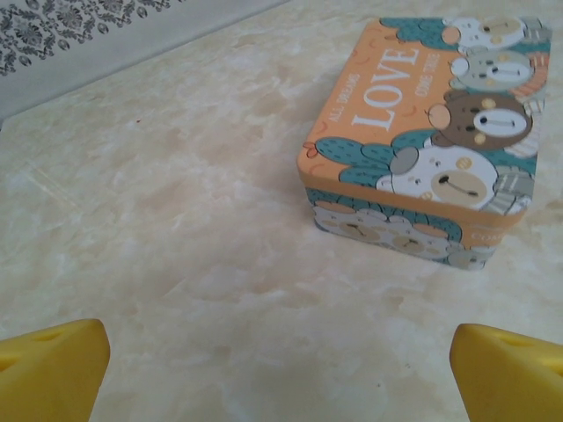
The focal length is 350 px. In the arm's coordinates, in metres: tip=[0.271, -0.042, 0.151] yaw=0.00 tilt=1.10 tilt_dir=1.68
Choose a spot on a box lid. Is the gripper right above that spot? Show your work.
Box lid: pixel (427, 125)
Going straight down, the gripper lands at: (326, 409)
Offset right in the picture ~ 0.080 m
Offset up in the picture ~ 0.142 m
Picture right, in the arm's axes = (cos(yaw), sin(yaw)) = (cos(0.00), sin(0.00)) = (1.000, 0.000)
Picture up, in the arm's axes = (-sin(yaw), cos(yaw)) = (0.000, 1.000)
Move = offset right * picture right + offset up * picture up = 0.080 * (1.000, 0.000) + 0.142 * (0.000, 1.000) = (0.080, 0.142) m
Target = tip + move = (0.271, -0.042) + (0.080, 0.142) = (0.351, 0.100) m
Length of the move = sqrt(0.080**2 + 0.142**2) = 0.163 m
Lined up (within 0.02 m)? 0.163 >= 0.02, so no
